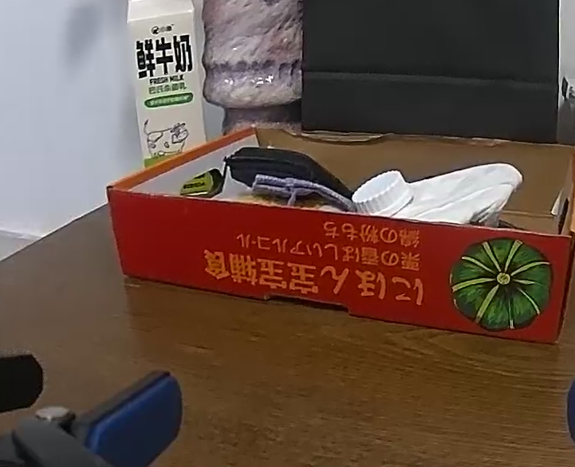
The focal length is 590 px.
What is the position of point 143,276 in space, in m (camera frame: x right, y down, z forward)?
(-0.112, 0.033, 0.450)

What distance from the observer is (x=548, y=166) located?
1.616 feet

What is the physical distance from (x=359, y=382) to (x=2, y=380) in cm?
19.3

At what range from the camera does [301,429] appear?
0.911ft

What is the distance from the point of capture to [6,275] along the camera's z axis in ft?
1.586

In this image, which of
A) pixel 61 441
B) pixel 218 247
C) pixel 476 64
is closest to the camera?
pixel 61 441

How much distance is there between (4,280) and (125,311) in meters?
0.147

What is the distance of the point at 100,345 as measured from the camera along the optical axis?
0.367m

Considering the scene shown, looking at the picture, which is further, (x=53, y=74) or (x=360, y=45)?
(x=53, y=74)

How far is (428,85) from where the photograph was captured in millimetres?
534

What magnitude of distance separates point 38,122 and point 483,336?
84.2 centimetres

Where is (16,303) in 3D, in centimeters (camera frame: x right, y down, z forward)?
(-21.5, 5.3, 43.0)

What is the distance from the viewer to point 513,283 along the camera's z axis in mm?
316

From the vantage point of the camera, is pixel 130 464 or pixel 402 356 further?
pixel 402 356

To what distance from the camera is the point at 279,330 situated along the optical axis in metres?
0.368

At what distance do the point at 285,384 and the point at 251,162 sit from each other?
177 millimetres

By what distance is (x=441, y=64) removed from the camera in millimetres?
525

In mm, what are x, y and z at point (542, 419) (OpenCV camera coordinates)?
(123, 93, 262)

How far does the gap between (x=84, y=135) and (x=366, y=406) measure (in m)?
0.748

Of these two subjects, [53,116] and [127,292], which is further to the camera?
[53,116]

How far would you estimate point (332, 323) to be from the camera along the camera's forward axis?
370 mm

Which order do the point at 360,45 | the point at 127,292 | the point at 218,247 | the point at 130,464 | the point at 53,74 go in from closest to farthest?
1. the point at 130,464
2. the point at 218,247
3. the point at 127,292
4. the point at 360,45
5. the point at 53,74

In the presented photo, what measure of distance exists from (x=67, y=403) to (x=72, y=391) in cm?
1.1
